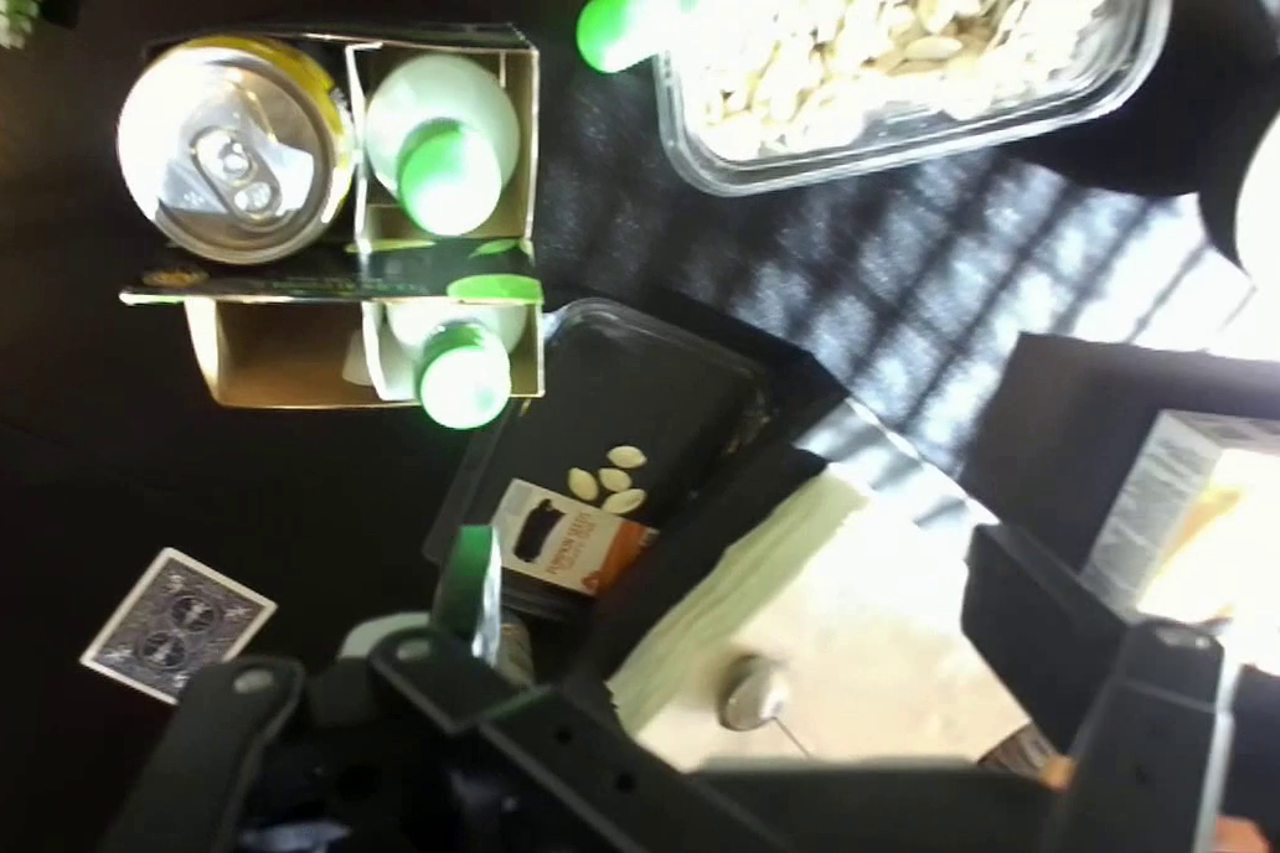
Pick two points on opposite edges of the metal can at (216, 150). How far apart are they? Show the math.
Real size ≈ 5.8 cm
Opposite edges: (118, 150), (354, 150)
Size in pixels = 354 - 118 = 236 px
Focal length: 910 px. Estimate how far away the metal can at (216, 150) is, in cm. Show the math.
Distance from the camera = focal length * real size / size in pixels = 910 * 5.8 / 236 = 22.4 cm
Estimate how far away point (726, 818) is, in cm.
7.7
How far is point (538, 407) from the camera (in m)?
0.446
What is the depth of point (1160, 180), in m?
0.433
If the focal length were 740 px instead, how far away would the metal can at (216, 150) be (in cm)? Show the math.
Distance from the camera = focal length * real size / size in pixels = 740 * 5.8 / 236 = 18.2 cm
